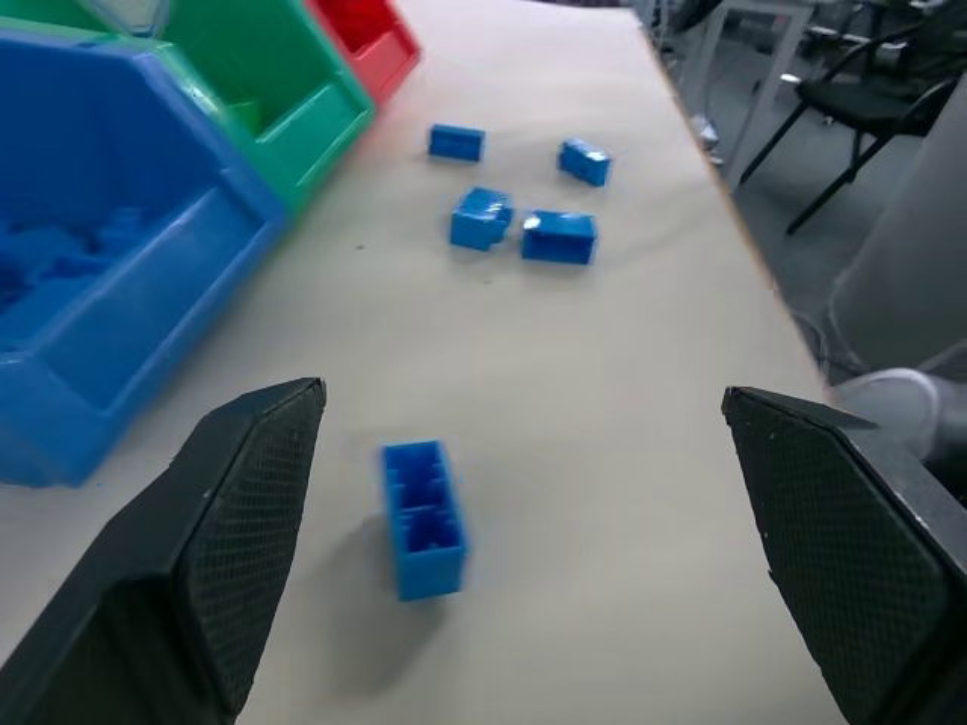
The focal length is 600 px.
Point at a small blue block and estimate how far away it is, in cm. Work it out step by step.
Pixel: (451, 142)
Opposite edges: (429, 138), (483, 146)
Size in pixels = sqrt((483 - 429)^2 + (146 - 138)^2) = 55 px
True size: about 3.2 cm
Distance = focal length * true size / size in pixels = 600 * 3.2 / 55 = 34.9 cm
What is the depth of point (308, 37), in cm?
28.7
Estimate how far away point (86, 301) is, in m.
0.14
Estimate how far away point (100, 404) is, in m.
0.14
